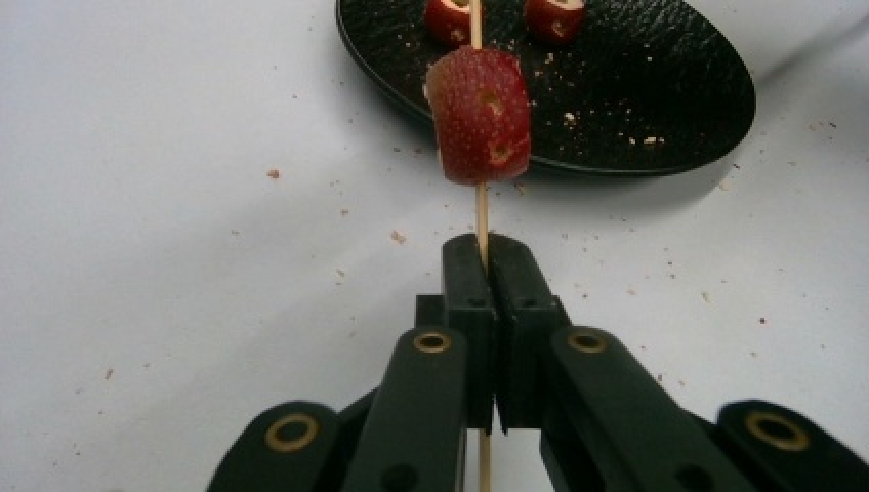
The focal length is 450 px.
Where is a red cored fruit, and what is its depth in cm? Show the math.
Location: (474, 83)
Edge pixels: (467, 48), (493, 179)
Span in pixels = √((493 − 467)² + (179 − 48)²) = 134 px
Real span ≈ 2.5 cm
Depth = focal length × real span / span in pixels = 450 × 2.5 / 134 = 8.4 cm
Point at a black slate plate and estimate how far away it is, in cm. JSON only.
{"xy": [650, 85], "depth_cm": 22.7}
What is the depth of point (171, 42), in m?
0.208
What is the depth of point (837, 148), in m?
0.237
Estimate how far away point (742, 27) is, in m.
0.310
